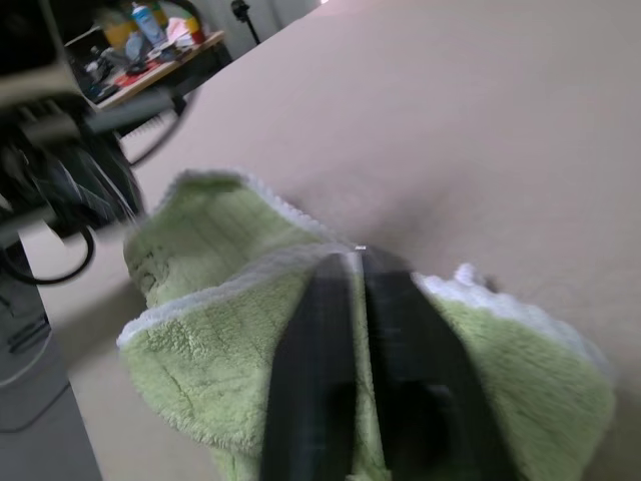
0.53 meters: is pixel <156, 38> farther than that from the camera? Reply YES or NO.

YES

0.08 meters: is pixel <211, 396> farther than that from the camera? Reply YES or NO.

YES

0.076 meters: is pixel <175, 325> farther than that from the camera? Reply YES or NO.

YES

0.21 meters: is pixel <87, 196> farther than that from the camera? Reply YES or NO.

NO

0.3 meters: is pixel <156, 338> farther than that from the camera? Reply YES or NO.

NO

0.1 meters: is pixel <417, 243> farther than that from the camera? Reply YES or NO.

YES

